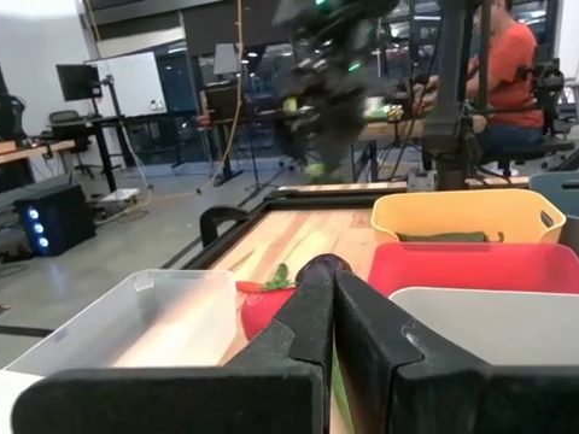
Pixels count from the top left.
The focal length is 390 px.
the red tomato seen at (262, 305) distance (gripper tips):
25.9 cm
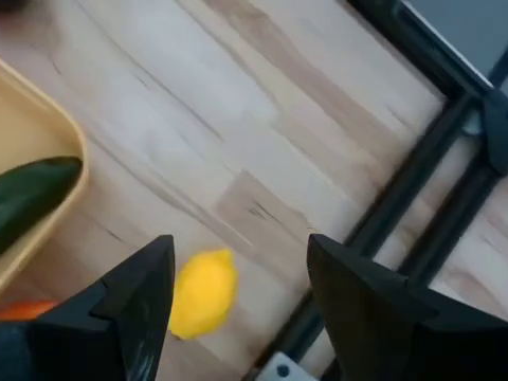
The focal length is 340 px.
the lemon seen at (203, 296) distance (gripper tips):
13.6 cm
